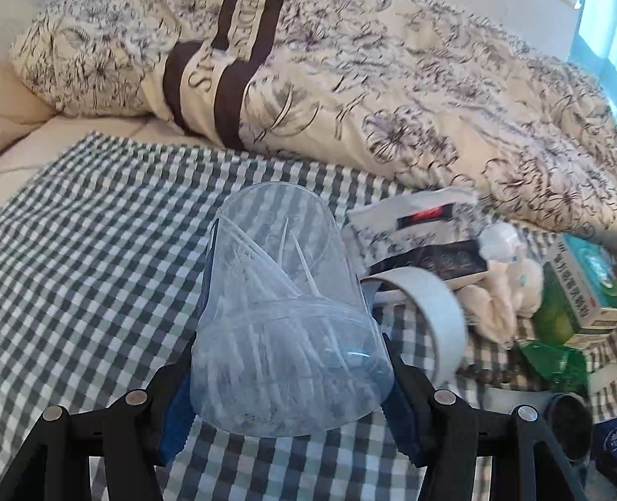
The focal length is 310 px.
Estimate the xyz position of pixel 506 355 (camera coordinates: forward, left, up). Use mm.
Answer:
(211, -172, -87)

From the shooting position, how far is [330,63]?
16.85 inches

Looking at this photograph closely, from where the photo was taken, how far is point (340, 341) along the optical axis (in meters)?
0.08

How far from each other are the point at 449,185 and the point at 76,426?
0.37m

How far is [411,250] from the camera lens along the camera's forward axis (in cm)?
22.3

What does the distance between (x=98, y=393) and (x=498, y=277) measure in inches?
11.97

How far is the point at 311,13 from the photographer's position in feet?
1.49

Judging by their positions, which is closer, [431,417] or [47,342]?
[431,417]

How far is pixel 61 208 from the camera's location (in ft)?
0.84

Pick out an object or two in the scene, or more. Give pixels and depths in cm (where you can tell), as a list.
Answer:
- clear plastic container (286, 317)
- printed pouch (420, 238): 22.0 cm
- checked cloth (78, 278): 20.7 cm
- green foil packet (553, 362)
- white tape roll (440, 312): 14.3 cm
- green medicine box (583, 288)

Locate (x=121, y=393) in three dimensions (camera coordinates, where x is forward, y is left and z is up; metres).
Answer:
(0.154, 0.120, -0.092)

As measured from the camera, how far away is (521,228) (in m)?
0.33

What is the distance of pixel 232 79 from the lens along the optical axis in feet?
1.06

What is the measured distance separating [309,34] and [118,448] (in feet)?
2.00

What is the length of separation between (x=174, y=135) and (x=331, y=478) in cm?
44.6

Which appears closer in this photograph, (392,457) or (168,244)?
(392,457)

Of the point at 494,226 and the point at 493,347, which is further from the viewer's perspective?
the point at 494,226

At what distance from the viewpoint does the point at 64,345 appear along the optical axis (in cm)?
16.5
